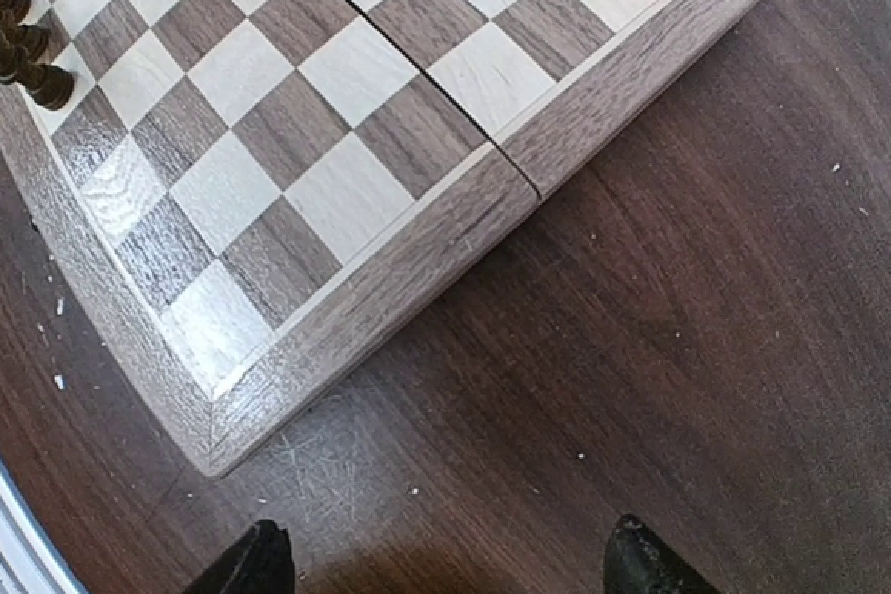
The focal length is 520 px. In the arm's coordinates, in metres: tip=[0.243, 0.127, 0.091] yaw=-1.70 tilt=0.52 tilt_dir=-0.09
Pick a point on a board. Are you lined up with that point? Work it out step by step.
Board: pixel (314, 117)
Where the gripper would land: (450, 450)
Gap right in the picture ≈ -0.040 m
Gap up in the picture ≈ 0.110 m
Picture right, in the arm's axes = (cos(yaw), sin(yaw)) = (cos(-1.70), sin(-1.70)) = (-0.129, -0.992)
Picture up, in the arm's axes = (-sin(yaw), cos(yaw)) = (0.992, -0.129)
Move = gap right * picture right + gap up * picture up = -0.040 * (-0.129, -0.992) + 0.110 * (0.992, -0.129) = (0.114, 0.025) m
Goal = tip + move = (0.243, 0.127) + (0.114, 0.025) = (0.357, 0.152) m
Distance to move = sqrt(0.114^2 + 0.025^2) = 0.117 m
Lined up (within 0.02 m)? 0.117 >= 0.02, so no
